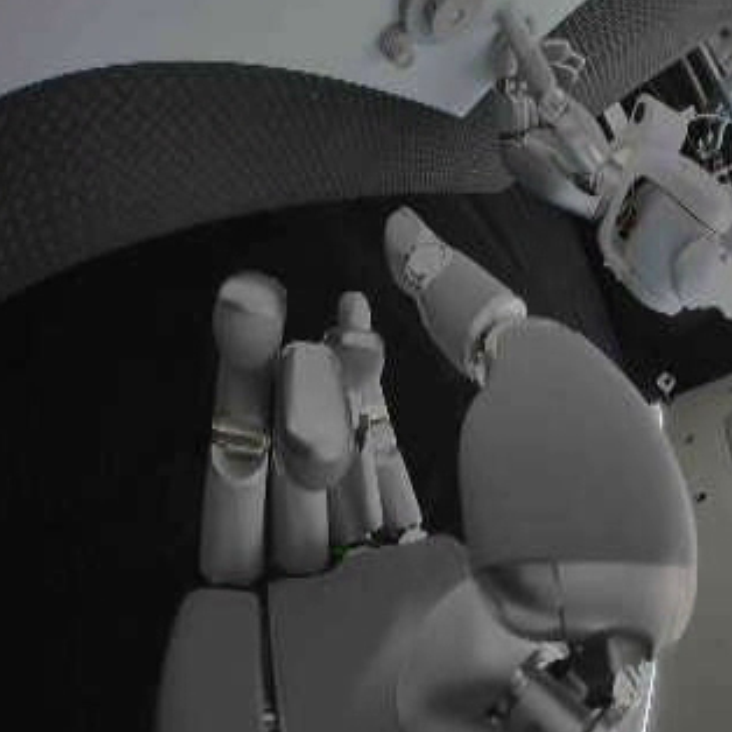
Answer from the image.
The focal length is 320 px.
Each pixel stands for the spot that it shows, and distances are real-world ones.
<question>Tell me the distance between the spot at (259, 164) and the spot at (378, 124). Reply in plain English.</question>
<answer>About 0.113m apart.</answer>
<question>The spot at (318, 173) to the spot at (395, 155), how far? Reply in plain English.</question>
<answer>I'd say 0.099m.</answer>
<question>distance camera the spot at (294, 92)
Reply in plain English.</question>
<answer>It's about 0.181m away.</answer>
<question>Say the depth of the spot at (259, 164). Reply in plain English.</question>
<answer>Depth: 0.230m.</answer>
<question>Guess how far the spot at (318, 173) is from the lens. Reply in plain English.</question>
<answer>I'd estimate 0.286m.</answer>
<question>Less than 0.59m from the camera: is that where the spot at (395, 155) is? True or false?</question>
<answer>true</answer>
